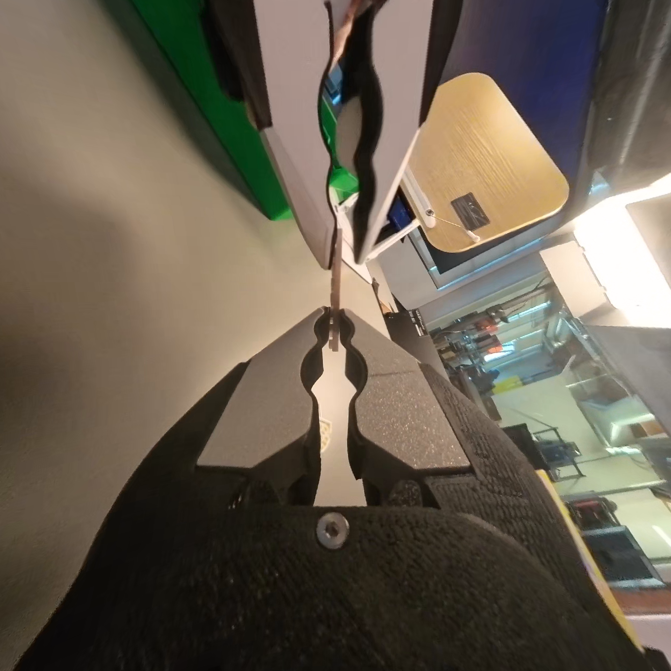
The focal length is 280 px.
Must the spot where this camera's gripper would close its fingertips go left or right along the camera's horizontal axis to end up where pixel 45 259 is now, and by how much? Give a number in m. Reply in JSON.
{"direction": "left", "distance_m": 0.122}

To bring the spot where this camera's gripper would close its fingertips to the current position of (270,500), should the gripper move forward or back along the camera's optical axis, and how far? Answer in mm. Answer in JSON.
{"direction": "back", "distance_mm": 95}

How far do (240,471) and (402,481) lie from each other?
37mm

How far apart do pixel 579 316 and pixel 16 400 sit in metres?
0.878

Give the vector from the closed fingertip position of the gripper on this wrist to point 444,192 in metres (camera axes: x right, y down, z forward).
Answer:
(0.197, -0.245, 0.355)

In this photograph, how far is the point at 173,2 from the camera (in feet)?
0.845

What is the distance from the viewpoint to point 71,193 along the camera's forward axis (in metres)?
0.141

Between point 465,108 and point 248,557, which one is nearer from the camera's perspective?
point 248,557

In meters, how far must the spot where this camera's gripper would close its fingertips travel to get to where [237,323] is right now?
0.087

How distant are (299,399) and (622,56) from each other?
200.4cm

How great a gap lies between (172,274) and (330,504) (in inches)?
7.44

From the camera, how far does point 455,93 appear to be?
548 millimetres

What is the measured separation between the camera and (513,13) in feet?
3.468

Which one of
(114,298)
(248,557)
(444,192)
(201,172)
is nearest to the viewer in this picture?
(248,557)

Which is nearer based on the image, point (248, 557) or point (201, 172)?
point (248, 557)

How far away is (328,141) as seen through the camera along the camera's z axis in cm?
49.2

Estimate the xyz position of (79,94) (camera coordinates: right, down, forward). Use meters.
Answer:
(-0.156, -0.147, 0.172)

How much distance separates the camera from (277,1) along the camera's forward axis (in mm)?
87

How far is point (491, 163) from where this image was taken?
1.647 ft

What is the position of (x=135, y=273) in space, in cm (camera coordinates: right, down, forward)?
(-10.8, -3.4, 15.2)

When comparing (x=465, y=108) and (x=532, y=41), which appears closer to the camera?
(x=465, y=108)

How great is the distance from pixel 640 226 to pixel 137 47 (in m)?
0.634

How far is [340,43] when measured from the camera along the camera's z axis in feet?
0.427

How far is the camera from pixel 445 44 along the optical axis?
11.0 centimetres

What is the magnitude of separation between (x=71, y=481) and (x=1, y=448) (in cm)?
2.2

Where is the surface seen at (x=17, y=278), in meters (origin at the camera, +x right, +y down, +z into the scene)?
(-0.122, -0.022, 0.108)

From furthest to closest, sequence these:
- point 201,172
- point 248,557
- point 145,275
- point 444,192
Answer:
point 444,192, point 201,172, point 145,275, point 248,557
